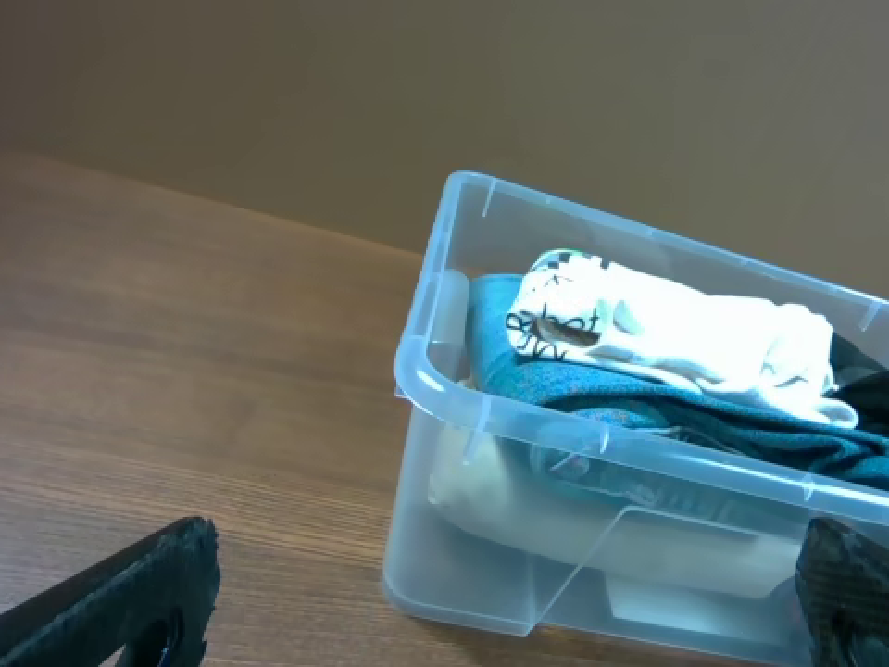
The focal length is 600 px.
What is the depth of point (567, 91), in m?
0.527
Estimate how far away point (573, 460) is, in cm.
20.9
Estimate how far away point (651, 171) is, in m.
0.567
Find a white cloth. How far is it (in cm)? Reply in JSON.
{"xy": [736, 349], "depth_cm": 26.4}
